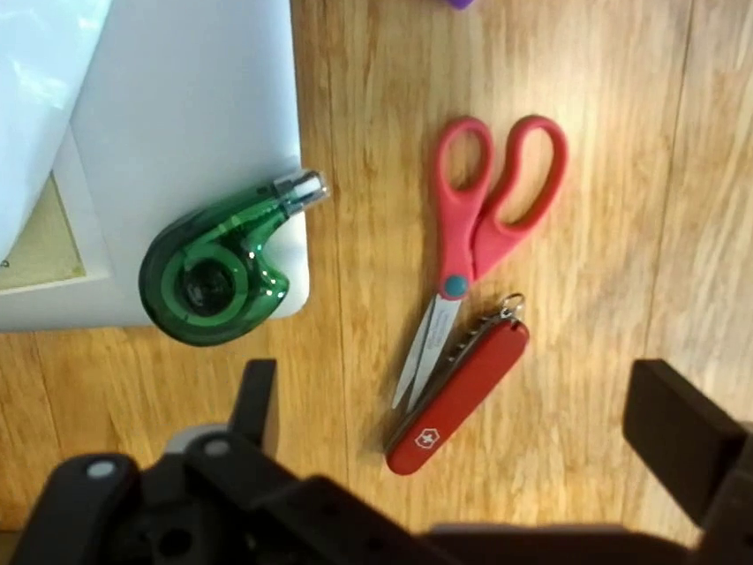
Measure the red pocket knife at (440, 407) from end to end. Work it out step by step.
True span: about 8.8 cm
Endpoints: (389, 467), (519, 317)
Span in the image = sqrt((519 - 389)^2 + (467 - 317)^2) = 198 px
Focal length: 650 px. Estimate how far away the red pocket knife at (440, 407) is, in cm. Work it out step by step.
Depth = focal length * true span / span in the image = 650 * 8.8 / 198 = 28.9 cm
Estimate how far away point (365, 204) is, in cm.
26.6
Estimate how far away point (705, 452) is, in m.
0.127
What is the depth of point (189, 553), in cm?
11.6
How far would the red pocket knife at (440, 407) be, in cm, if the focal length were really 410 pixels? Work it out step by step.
Depth = focal length * true span / span in the image = 410 * 8.8 / 198 = 18.2 cm
